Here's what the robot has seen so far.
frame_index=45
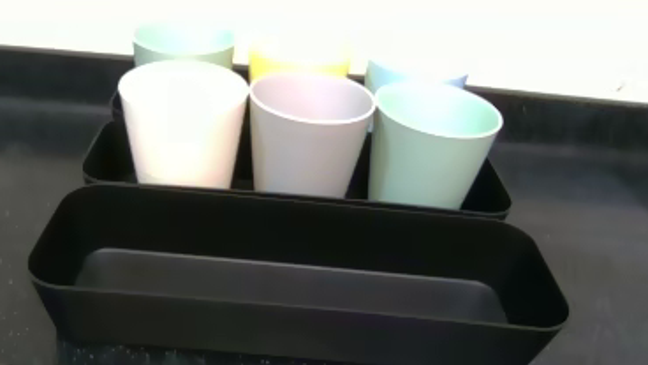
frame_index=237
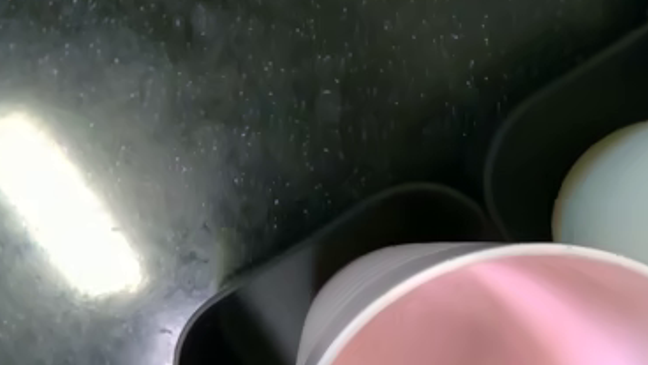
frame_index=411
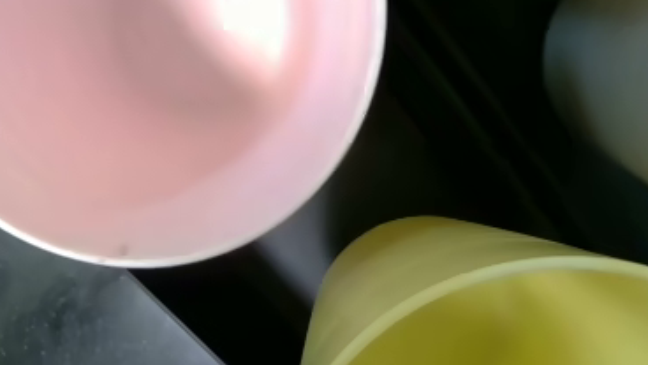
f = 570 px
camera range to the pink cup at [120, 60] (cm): 14
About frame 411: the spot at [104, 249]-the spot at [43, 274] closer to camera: spot at [104, 249]
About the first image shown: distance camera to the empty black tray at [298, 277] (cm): 36
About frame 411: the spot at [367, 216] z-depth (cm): 18
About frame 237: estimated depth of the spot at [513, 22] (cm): 19
